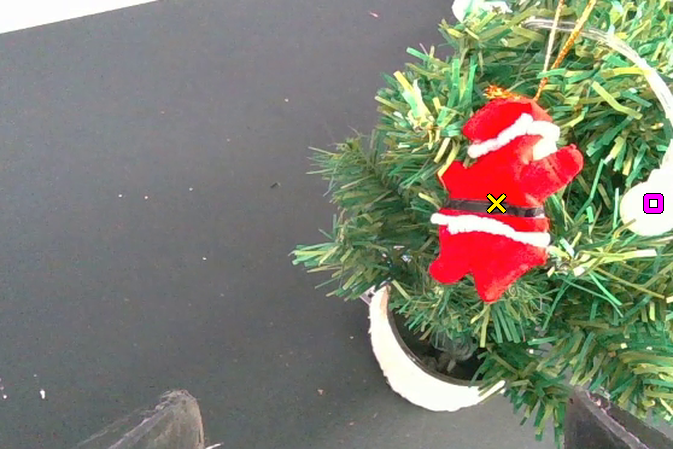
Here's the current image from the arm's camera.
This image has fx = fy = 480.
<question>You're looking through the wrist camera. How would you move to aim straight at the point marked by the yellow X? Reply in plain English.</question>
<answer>Lining the jaws up with the point marked by the yellow X requires a translation of 30 mm right and 27 mm up.</answer>
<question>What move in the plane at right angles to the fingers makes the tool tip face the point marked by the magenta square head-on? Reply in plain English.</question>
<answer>In the wrist camera view, aligning the jaws with the point marked by the magenta square takes a move of 72 mm right and 29 mm up.</answer>
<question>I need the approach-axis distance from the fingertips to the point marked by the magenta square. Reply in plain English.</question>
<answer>The point marked by the magenta square lies ahead of the gripper tips, along the gripper axis, by 50 mm.</answer>
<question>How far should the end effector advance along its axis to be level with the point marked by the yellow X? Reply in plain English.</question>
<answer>Depth-wise, along the approach, the point marked by the yellow X lies in front of the fingers by 53 mm.</answer>
